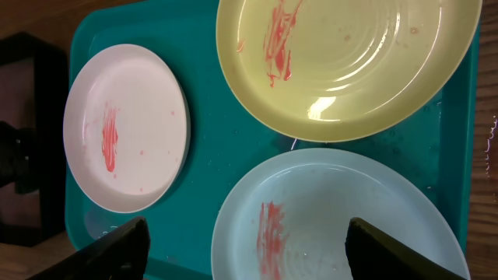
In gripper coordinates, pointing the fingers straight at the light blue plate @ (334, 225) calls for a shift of 0.072 m right and 0.080 m down.
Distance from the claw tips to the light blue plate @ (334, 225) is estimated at 0.139 m.
